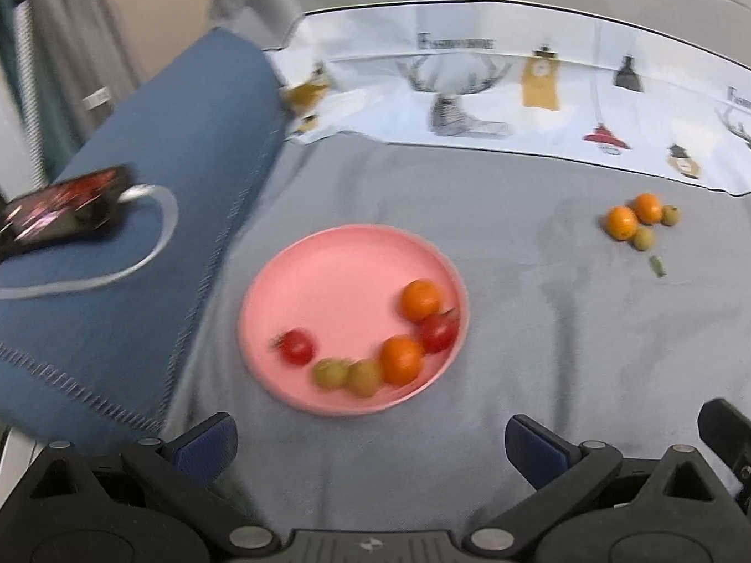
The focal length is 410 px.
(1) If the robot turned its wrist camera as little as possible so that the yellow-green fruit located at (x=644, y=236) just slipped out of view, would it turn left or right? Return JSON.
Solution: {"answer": "left"}
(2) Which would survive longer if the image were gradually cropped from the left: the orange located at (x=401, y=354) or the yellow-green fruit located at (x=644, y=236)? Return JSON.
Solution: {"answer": "the yellow-green fruit"}
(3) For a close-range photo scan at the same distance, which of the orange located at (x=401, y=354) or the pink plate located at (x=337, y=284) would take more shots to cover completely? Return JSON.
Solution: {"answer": "the pink plate"}
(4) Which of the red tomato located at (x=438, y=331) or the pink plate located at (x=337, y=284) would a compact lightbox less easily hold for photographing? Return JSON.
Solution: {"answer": "the pink plate"}
